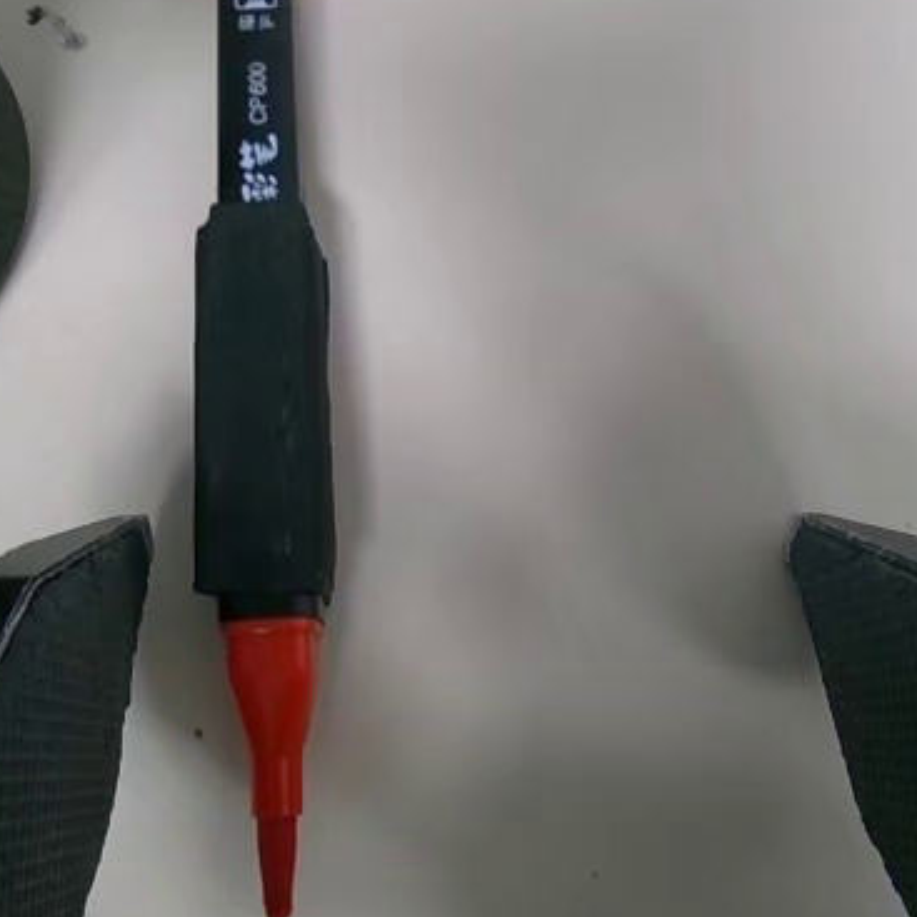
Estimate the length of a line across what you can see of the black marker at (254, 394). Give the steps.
Physical size ≈ 1.5 cm
Edge pixels: (196, 394), (328, 394)
Apparent size = 328 - 196 = 132 px
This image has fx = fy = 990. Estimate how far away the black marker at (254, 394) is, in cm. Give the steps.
Distance = focal length · physical size / apparent size = 990 · 1.5 / 132 = 11.2 cm
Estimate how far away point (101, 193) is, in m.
0.13
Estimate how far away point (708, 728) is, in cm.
10.3
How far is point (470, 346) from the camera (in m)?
0.12
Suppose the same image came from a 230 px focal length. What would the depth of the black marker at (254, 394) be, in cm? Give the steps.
Distance = focal length · physical size / apparent size = 230 · 1.5 / 132 = 2.6 cm
